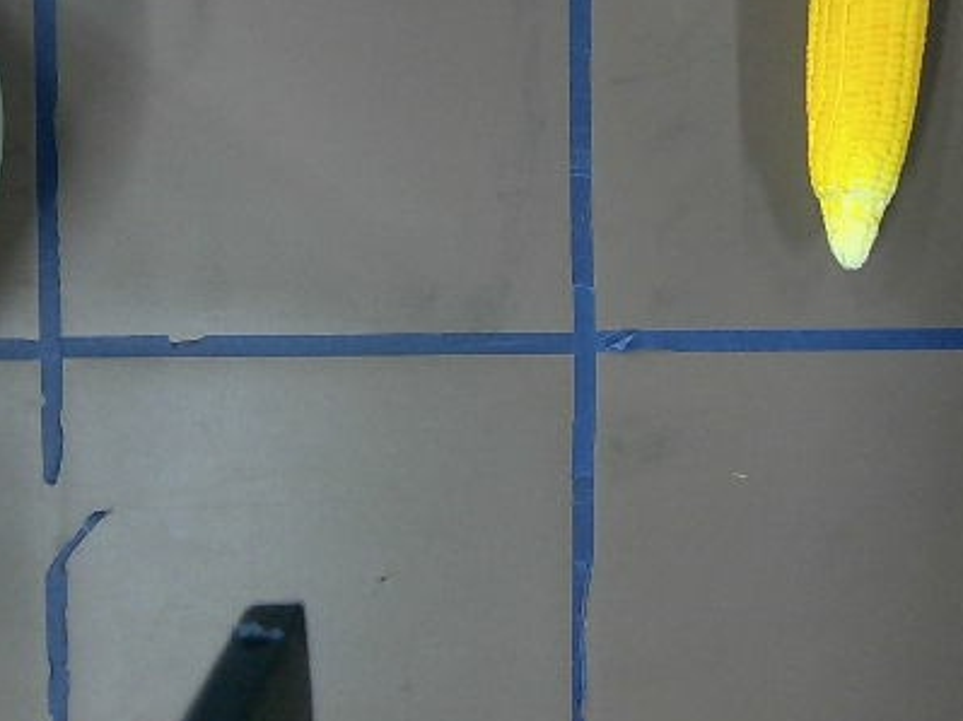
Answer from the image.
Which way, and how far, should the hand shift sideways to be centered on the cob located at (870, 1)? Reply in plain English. Looks like 4 inches to the right.
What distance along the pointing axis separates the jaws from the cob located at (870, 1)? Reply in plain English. 12 inches along the approach axis.
